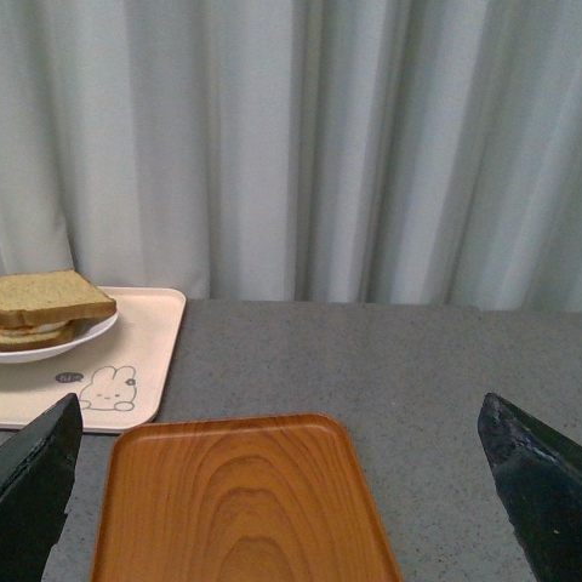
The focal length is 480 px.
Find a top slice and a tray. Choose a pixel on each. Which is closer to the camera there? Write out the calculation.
Top slice: pixel (58, 296), depth ≈ 55.5 cm
Tray: pixel (258, 497), depth ≈ 40.4 cm
Depths: 40.4 < 55.5
Closer: tray
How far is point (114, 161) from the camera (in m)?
0.59
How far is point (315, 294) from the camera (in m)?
0.71
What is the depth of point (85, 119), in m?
0.57
